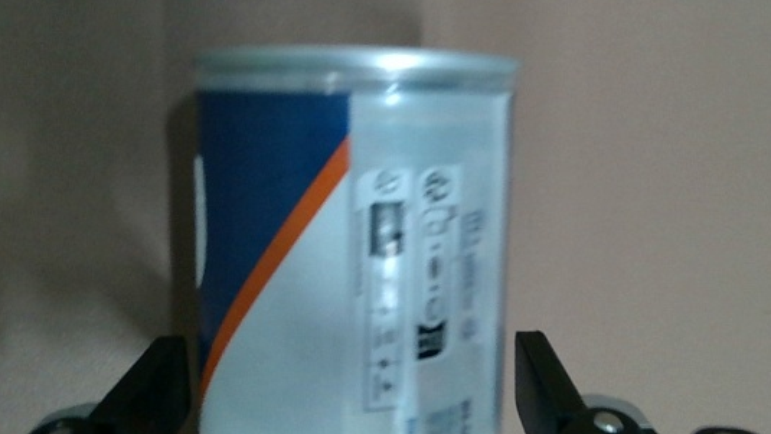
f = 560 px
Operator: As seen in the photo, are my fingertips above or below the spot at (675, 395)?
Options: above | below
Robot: above
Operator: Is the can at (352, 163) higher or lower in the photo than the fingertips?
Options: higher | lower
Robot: higher
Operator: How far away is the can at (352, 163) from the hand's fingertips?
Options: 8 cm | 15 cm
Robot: 8 cm
